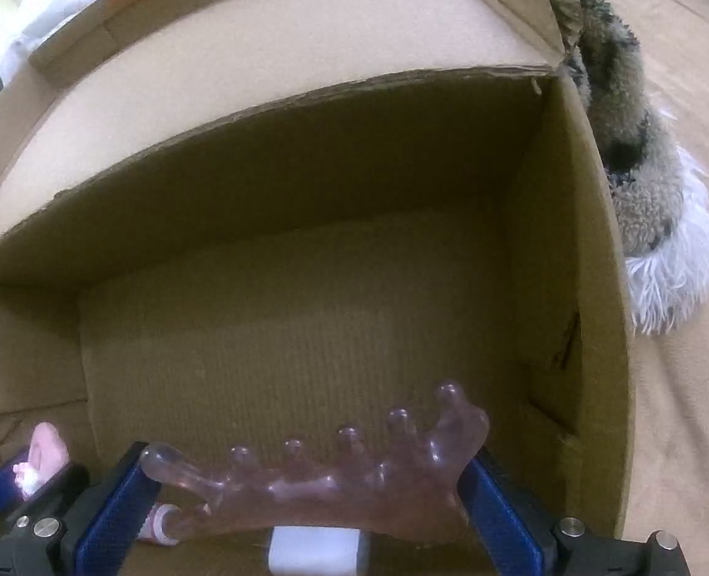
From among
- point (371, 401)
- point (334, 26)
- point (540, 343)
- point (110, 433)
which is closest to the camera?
point (334, 26)

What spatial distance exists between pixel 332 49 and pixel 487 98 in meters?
0.04

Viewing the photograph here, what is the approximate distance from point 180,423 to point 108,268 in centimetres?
10.2

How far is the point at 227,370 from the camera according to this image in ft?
0.63

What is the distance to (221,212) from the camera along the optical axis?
14.9 centimetres

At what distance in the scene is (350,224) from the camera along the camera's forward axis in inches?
7.35

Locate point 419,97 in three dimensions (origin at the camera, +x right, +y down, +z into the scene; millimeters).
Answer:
(17, -49, 88)

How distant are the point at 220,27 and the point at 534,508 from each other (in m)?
0.21

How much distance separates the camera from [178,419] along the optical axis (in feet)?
0.64

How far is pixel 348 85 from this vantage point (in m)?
0.09

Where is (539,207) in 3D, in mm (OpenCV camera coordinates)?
(62, -28, 115)

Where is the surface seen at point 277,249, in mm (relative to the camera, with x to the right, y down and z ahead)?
(-39, -20, 193)

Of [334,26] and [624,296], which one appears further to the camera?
[334,26]

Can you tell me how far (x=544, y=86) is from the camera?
3.13 inches

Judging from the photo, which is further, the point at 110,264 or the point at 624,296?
the point at 110,264

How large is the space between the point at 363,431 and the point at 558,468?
9.4 cm

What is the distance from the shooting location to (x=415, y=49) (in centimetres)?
8.7

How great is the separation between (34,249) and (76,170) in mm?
57

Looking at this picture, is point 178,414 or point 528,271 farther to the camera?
point 178,414

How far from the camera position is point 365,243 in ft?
0.60

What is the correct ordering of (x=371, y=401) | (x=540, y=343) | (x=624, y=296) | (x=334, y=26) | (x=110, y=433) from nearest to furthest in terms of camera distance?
(x=624, y=296) < (x=334, y=26) < (x=540, y=343) < (x=371, y=401) < (x=110, y=433)

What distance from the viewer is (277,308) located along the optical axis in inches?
7.47

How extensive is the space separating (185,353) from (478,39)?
202mm
